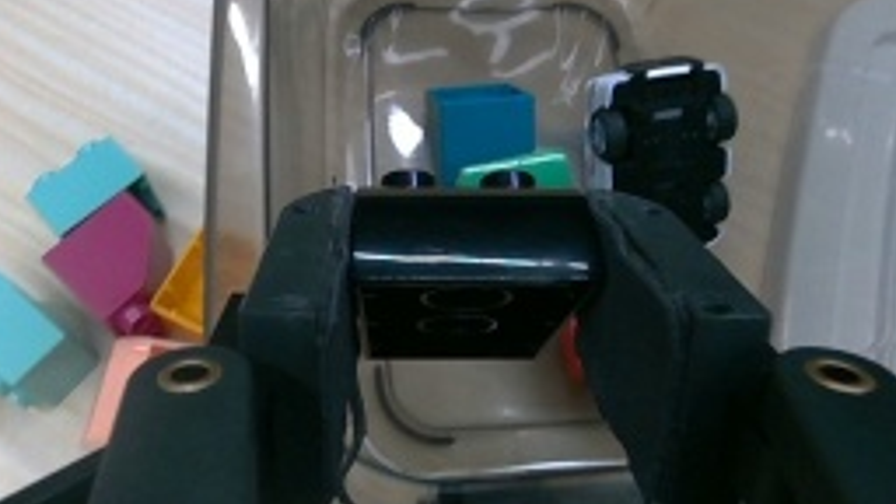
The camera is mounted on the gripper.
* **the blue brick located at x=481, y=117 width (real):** 3.3 cm
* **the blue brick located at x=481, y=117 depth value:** 24.9 cm
